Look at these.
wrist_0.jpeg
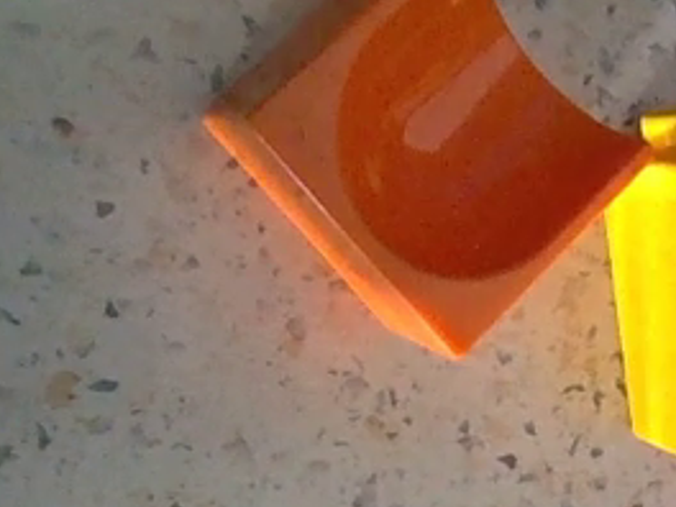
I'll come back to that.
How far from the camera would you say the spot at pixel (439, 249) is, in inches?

around 4.0 inches

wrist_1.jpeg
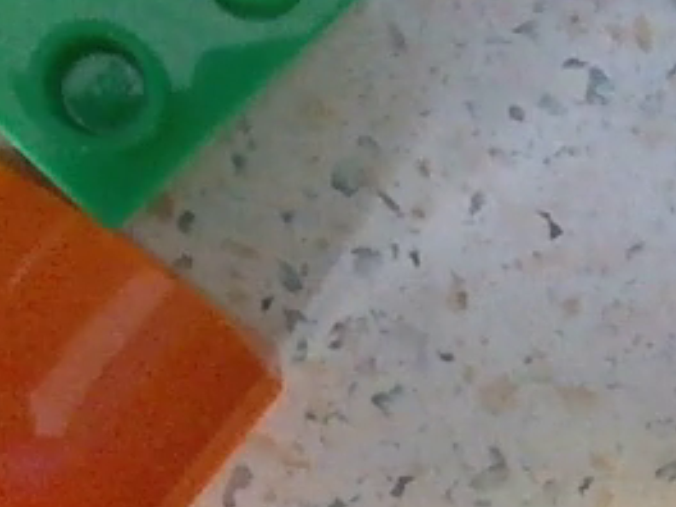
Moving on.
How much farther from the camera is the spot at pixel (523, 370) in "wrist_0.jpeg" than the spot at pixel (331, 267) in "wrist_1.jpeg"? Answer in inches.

0.8 inches

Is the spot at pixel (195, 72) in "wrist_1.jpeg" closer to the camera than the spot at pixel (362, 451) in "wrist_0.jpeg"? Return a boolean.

true

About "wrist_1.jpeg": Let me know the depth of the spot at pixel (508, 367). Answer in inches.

around 4.2 inches

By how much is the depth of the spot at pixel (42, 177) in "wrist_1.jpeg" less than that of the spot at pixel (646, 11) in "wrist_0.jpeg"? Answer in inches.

1.4 inches

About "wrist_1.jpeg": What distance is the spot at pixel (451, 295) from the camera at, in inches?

around 4.2 inches

